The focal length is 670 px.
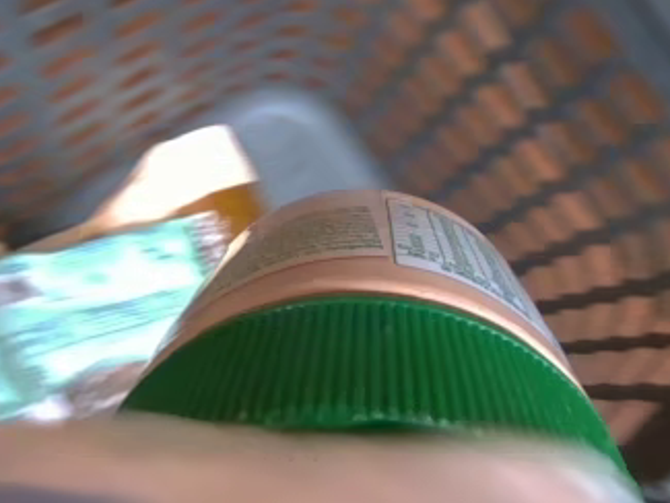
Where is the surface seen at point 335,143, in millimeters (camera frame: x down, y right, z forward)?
(-76, 0, 483)

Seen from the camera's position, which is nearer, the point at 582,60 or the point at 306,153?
the point at 582,60

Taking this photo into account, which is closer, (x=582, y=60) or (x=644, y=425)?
(x=644, y=425)

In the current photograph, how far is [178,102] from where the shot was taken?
1.301ft

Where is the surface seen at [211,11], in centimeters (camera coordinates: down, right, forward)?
(-11.8, -6.1, 33.9)

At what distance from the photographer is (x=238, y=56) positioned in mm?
398

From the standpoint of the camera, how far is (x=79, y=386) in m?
0.33

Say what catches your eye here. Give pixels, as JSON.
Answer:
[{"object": "green-lidded jar", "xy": [367, 328]}]

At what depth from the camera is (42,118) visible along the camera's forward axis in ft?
1.05

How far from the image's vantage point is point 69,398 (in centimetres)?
33.4

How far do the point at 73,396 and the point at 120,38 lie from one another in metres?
0.17

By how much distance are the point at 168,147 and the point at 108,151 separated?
40 millimetres

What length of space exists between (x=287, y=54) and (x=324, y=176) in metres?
0.09

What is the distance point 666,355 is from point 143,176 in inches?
11.88

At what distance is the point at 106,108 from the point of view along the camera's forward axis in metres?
0.35

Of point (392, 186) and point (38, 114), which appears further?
point (392, 186)

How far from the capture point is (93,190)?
0.41 meters

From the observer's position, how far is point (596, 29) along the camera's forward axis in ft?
0.98
